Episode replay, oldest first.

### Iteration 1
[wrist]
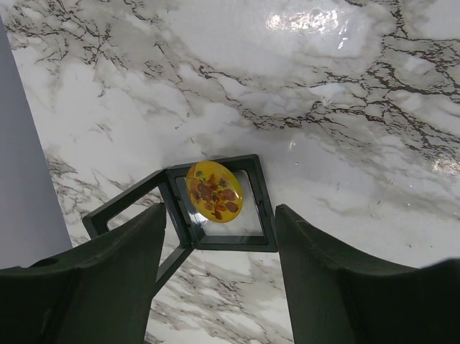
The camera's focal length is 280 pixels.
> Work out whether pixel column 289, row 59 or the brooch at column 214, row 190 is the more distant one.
brooch at column 214, row 190
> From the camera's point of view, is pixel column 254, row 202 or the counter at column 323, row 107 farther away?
pixel column 254, row 202

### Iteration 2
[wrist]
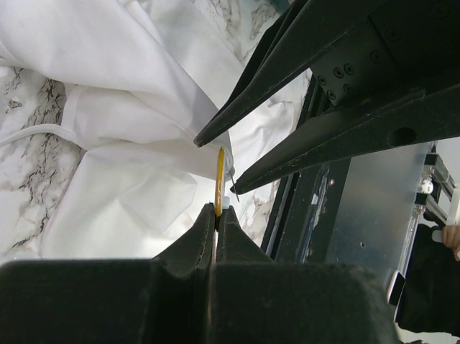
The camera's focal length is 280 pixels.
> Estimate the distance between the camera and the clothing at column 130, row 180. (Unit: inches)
9.0
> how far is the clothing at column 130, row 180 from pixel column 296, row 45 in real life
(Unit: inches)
6.8
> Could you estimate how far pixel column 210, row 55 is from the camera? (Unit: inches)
10.5
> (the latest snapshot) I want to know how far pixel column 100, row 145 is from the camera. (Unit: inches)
7.3
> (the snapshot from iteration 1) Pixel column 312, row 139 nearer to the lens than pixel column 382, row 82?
no

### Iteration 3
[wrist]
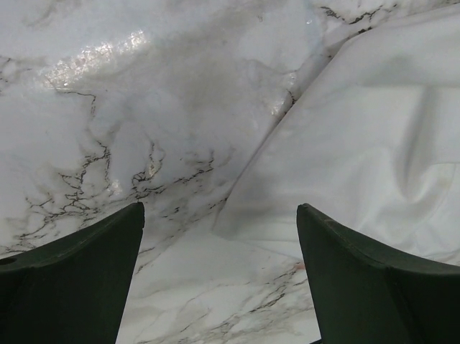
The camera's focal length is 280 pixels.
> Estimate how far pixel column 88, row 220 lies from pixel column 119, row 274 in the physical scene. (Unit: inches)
2.4
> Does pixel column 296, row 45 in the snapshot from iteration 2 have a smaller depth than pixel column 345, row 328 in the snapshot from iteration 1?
no
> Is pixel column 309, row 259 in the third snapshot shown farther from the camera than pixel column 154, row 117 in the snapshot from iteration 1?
no
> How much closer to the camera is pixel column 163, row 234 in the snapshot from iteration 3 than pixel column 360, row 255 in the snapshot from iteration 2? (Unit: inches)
14.7
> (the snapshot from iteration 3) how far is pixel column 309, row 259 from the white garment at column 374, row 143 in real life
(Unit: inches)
3.3
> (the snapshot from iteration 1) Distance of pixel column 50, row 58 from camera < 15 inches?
yes
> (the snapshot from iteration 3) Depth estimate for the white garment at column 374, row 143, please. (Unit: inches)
6.5
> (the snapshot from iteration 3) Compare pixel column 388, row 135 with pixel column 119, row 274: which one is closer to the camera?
pixel column 119, row 274
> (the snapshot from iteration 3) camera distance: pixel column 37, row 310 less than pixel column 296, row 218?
yes
